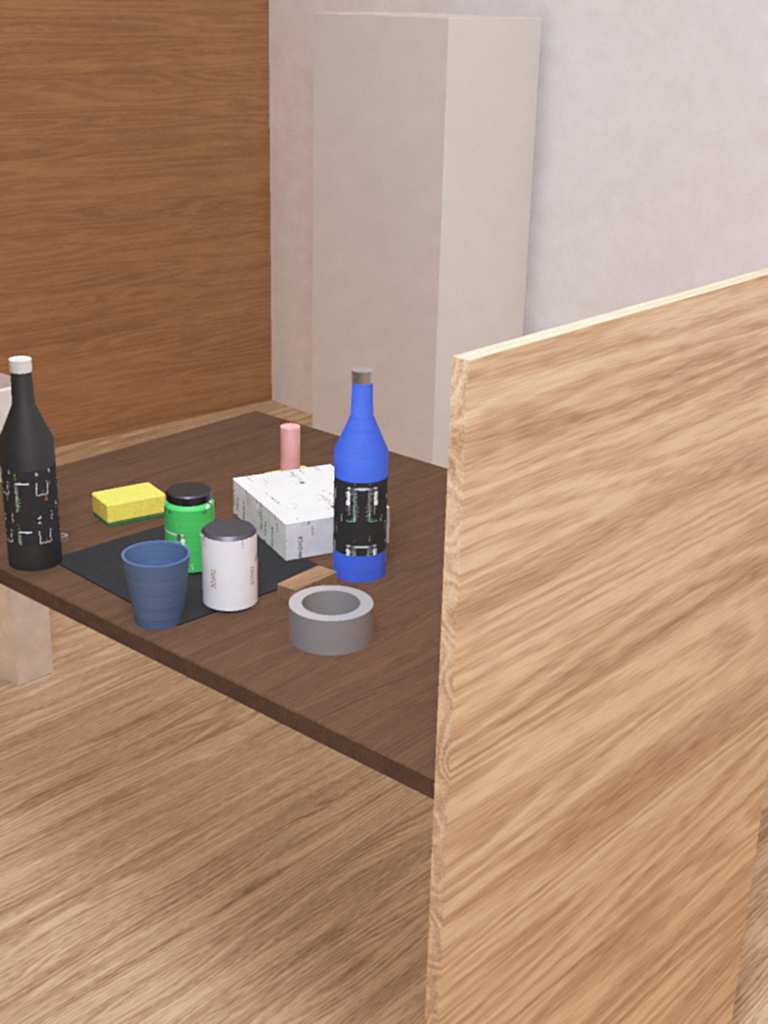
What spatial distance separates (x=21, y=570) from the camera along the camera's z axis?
1.93 m

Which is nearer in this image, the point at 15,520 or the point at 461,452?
the point at 461,452

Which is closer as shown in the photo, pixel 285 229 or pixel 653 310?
pixel 653 310

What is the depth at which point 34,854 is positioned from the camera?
2778 mm

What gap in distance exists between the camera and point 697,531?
171.6cm

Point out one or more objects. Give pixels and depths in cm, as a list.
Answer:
- box (291, 509): 201.8 cm
- bottle (360, 489): 187.4 cm

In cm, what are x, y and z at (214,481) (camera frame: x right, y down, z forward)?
(-28.8, -5.2, 230.3)

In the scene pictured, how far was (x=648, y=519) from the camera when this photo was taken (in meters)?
1.61

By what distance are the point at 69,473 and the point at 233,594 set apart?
0.65m

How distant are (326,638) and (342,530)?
24.1 centimetres

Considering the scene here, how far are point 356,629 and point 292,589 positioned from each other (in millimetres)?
169

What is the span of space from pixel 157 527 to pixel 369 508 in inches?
15.43

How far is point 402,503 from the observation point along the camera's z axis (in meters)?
2.22

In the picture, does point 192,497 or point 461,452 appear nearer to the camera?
point 461,452

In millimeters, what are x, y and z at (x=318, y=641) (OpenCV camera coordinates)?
(-83, 163, 1708)

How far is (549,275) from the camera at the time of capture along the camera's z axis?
4.54 m

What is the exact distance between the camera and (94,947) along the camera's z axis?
2.52 meters

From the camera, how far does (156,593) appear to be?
68.39 inches
